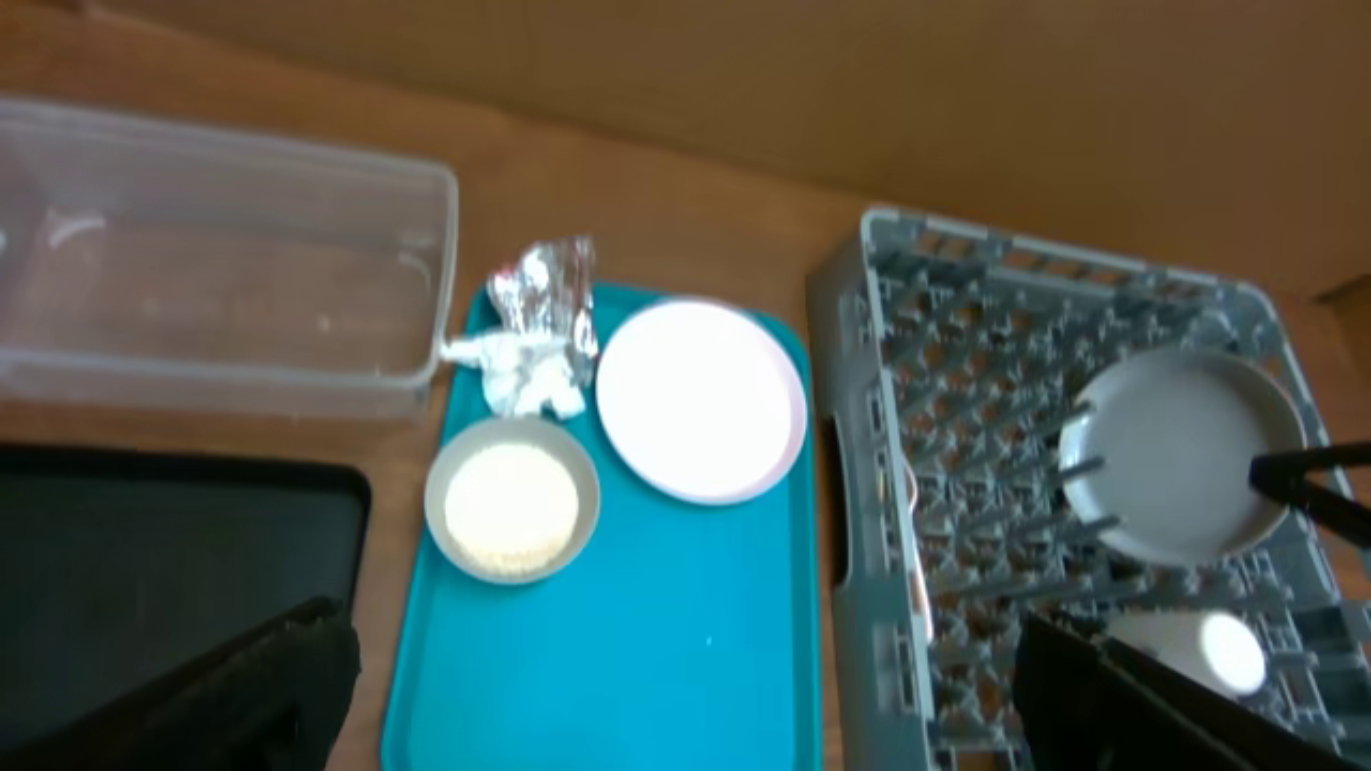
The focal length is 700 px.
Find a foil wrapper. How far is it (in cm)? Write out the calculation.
Position in the image: (536, 288)
Edge pixels: (501, 315), (591, 311)
Size in the image = sqrt((591 - 501)^2 + (315 - 311)^2) = 90 px
True size: about 7.2 cm
Distance = focal length * true size / size in the image = 700 * 7.2 / 90 = 56.0 cm
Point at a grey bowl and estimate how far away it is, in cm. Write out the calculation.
Position in the image: (493, 431)
Edge pixels: (425, 501), (598, 501)
Size in the image = 598 - 425 = 173 px
True size: about 12.1 cm
Distance = focal length * true size / size in the image = 700 * 12.1 / 173 = 49.0 cm
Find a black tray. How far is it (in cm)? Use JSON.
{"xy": [168, 547], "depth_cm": 45.5}
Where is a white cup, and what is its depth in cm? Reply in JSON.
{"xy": [1202, 641], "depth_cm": 51.3}
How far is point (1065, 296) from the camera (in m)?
0.74
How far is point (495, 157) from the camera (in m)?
0.67
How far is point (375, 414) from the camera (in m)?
0.51
